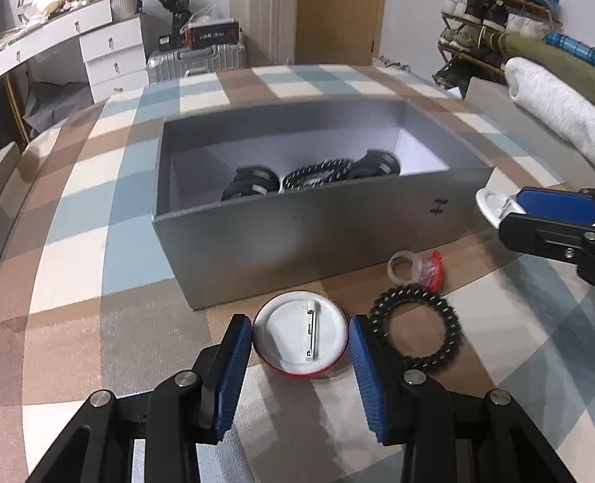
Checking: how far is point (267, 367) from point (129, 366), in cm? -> 7.0 centimetres
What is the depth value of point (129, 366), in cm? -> 11.9 centimetres
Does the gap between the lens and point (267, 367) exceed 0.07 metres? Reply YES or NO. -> YES
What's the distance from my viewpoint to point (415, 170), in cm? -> 20.9 centimetres
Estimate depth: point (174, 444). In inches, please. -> 2.0 inches
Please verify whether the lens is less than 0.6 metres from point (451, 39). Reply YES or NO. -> NO
